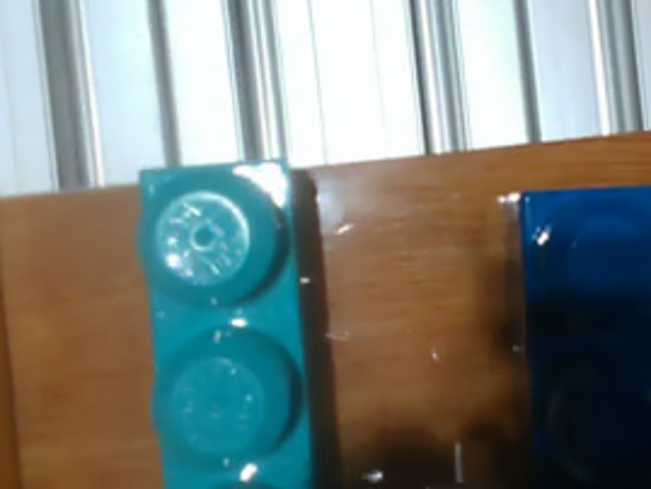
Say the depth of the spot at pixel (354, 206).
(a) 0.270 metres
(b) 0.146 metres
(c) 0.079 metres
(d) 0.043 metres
(a)

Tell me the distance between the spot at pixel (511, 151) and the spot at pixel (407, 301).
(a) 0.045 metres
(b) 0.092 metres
(a)

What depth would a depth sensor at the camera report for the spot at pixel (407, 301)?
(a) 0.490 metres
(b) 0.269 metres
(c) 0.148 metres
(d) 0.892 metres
(b)

